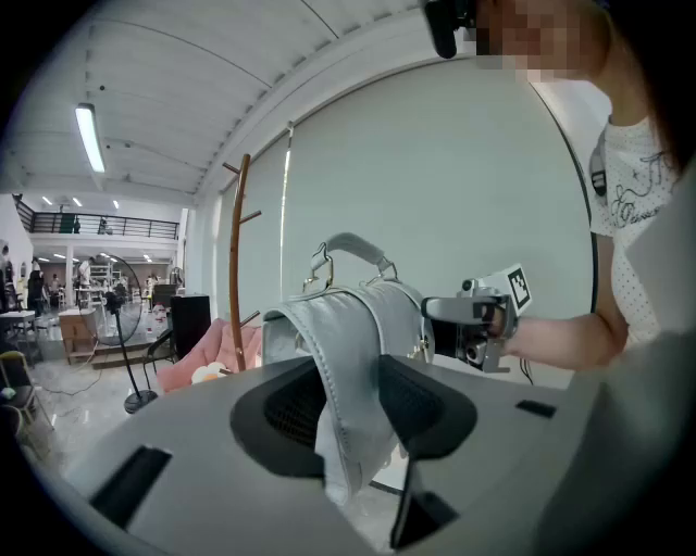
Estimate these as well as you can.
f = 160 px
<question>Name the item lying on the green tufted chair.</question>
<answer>The tufted chair is pink, not green; a white and orange item is on it.</answer>
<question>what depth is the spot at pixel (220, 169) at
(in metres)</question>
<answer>Close to 1.64 m.</answer>
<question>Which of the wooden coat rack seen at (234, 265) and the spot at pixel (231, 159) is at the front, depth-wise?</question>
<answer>The wooden coat rack seen at (234, 265) is closest.</answer>
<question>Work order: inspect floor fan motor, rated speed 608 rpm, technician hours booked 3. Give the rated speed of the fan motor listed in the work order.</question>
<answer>The fan motor's rated speed is listed as 608 rpm.</answer>
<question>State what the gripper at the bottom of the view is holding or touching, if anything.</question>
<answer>The gripper is holding the flap of a pale handbag between its black-padded jaws.</answer>
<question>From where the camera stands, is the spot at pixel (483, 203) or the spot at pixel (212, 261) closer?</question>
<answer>The spot at pixel (483, 203) is nearer the lens.</answer>
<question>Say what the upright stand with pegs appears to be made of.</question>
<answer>It appears to be made of brown wood.</answer>
